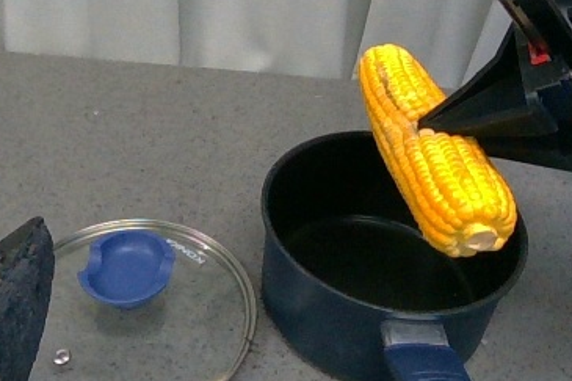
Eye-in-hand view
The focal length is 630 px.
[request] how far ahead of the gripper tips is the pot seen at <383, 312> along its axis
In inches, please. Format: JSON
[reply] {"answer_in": 6.4}
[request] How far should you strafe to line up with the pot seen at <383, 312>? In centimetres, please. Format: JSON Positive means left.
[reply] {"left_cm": -6.1}
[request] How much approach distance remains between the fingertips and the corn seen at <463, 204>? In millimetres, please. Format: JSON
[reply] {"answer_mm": 162}
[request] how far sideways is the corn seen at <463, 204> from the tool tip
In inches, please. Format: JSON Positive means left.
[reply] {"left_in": -3.6}
